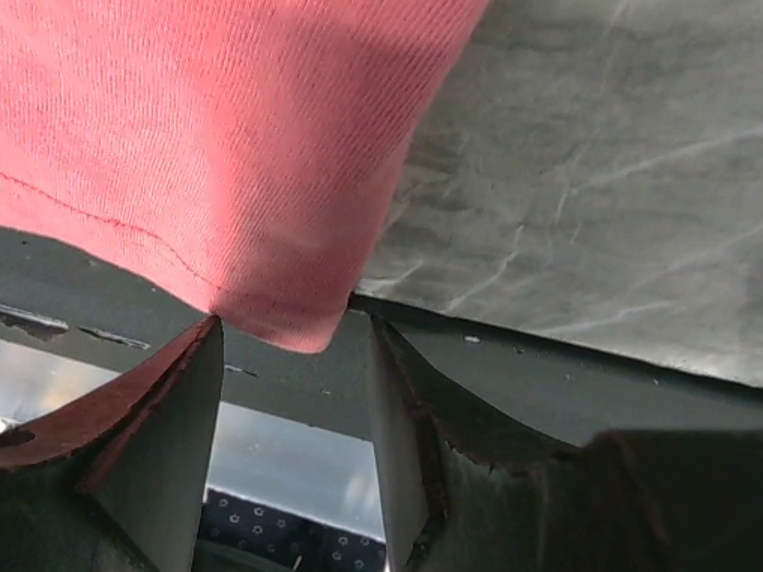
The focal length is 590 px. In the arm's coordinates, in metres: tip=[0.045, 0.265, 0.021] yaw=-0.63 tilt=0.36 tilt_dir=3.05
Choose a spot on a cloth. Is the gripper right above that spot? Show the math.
Cloth: at (179, 89)
Spot straight below the gripper: (293, 331)
Offset right in the image ≈ -0.016 m
Offset up in the image ≈ 0.075 m
Image right, in the arm's axes = (cos(yaw), sin(yaw)) = (cos(-0.63), sin(-0.63)) = (0.808, -0.589)
Image up, in the arm's axes = (-sin(yaw), cos(yaw)) = (0.589, 0.808)
Move = offset right × image right + offset up × image up = -0.016 × (0.808, -0.589) + 0.075 × (0.589, 0.808) = (0.031, 0.070) m
Goal = tip + move = (0.045, 0.265) + (0.031, 0.070) = (0.076, 0.335) m
Length of the move = √(0.031² + 0.070²) = 0.077 m
Lined up (within 0.02 m)? 0.077 ≥ 0.02, so no
